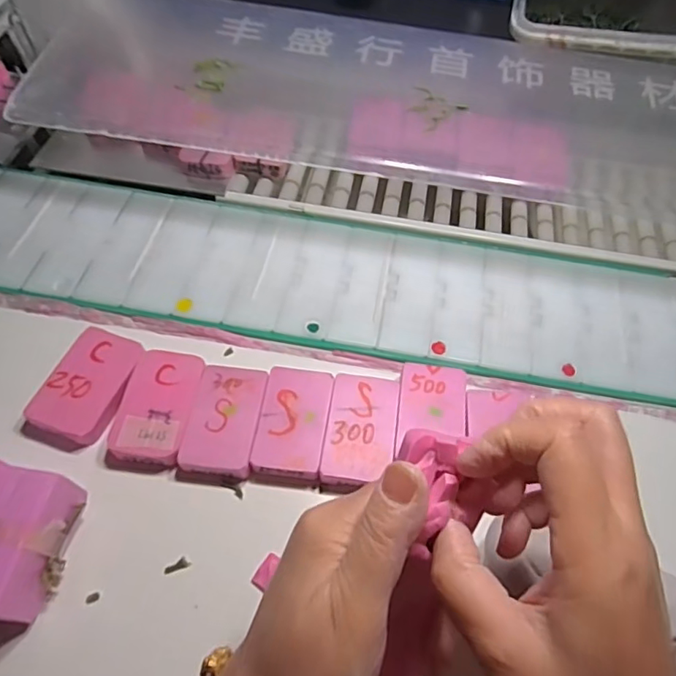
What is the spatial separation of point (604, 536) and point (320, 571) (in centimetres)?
10.2

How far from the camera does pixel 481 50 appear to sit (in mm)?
428

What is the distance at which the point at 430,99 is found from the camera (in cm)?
39.2

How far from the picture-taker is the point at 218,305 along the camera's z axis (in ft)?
1.36

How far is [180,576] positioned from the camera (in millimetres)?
329

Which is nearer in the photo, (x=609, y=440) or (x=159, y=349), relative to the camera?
(x=609, y=440)

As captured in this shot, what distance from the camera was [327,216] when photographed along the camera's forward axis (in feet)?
1.53

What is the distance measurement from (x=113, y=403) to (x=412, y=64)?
1.105 feet

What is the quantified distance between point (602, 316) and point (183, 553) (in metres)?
0.34

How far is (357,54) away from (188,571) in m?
0.39

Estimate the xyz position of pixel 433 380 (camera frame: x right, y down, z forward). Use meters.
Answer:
(0.067, 0.028, 0.372)

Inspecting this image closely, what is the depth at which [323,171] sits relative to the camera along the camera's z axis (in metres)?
0.50

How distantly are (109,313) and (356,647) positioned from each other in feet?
1.02

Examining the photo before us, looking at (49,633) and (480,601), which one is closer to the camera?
(480,601)

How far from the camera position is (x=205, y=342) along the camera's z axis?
0.41 metres

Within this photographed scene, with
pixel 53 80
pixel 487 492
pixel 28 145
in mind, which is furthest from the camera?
pixel 28 145

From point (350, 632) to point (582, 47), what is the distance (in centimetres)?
45.5

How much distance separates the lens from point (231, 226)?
0.45 metres

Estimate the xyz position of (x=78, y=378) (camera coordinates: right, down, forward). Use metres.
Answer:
(-0.168, 0.025, 0.373)

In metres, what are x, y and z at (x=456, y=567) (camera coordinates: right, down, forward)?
(0.045, 0.084, 0.204)

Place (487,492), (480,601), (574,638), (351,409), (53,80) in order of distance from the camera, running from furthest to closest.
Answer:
(53,80) → (351,409) → (487,492) → (480,601) → (574,638)

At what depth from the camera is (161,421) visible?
14.10 inches

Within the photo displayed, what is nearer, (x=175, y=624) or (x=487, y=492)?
(x=487, y=492)
